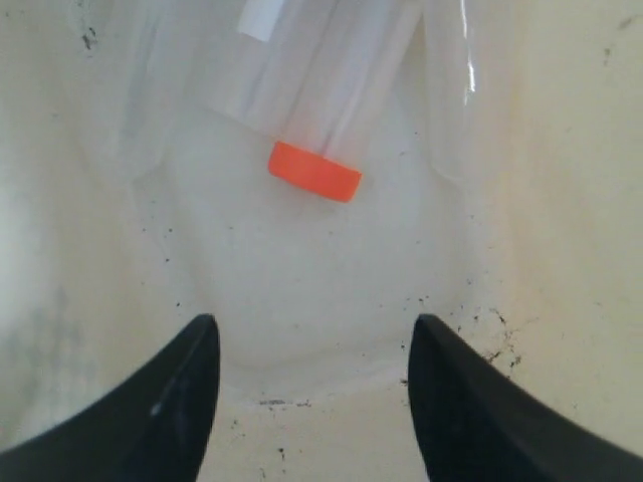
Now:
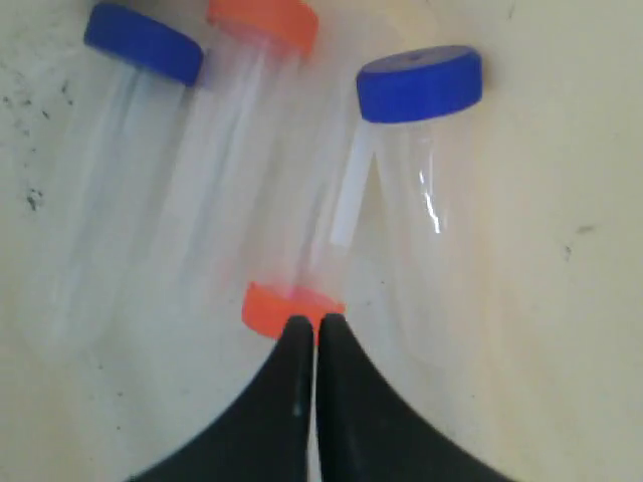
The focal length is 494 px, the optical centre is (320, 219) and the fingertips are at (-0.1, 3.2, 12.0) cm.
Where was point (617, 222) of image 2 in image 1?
out of view
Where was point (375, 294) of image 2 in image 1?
[408, 145]
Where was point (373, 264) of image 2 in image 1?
[408, 115]
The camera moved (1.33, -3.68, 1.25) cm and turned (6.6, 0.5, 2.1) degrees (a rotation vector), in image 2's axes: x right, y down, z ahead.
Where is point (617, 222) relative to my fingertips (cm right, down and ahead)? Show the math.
Same point in image 1: out of view, so can't triangulate
Depth by eye ≈ 19.6 cm
Right of the camera = (x − centre x) × depth ÷ focal length = (617 − 320) × 19.6 ÷ 494 = 11.8 cm
Down from the camera = (y − centre y) × depth ÷ focal length = (222 − 219) × 19.6 ÷ 494 = 0.1 cm
From the fingertips = (right, down, depth) − fingertips = (11.8, 0.1, 19.6) − (-0.1, 3.2, 12.0) = (11.9, -3.1, 7.6) cm
Is that point where the fingertips would close? no
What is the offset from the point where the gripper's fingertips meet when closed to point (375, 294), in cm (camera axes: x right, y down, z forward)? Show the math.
Same point in image 1: (408, 145)
Lens distortion: small
Corrected for the turn = (408, 145) rotated by (-6.6, -0.5, -2.1) degrees = (401, 199)
Disparity in y = 199 − 294 = -95 px
Pixels from centre = 199 − 219 = -20 px
Depth = (focal length × move down − pixels from centre × move ahead) ÷ disparity = (494 × (-3.68) − (-20) × 1.25) ÷ (-95) = (-1817.92 − (-25)) ÷ (-95) = -1792.92 ÷ (-95) = 18.9 cm
Right of the camera = (x − centre x) × depth ÷ focal length = (375 − 320) × 18.9 ÷ 494 = 2.1 cm
Down from the camera = (y − centre y) × depth ÷ focal length = (294 − 219) × 18.9 ÷ 494 = 2.9 cm
From the fingertips = (right, down, depth) − fingertips = (2.1, 2.9, 18.9) − (-0.1, 3.2, 12.0) = (2.2, -0.3, 6.9) cm
Is that point where the fingertips would close? no
